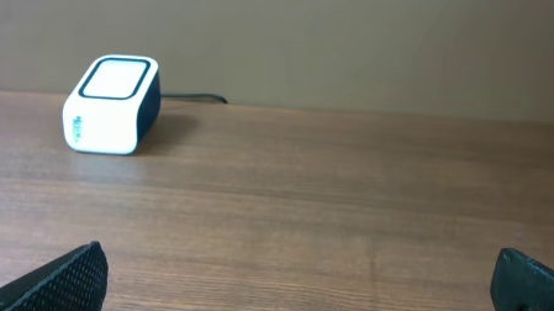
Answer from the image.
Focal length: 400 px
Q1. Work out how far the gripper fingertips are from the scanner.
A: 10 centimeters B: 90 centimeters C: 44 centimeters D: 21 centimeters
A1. C

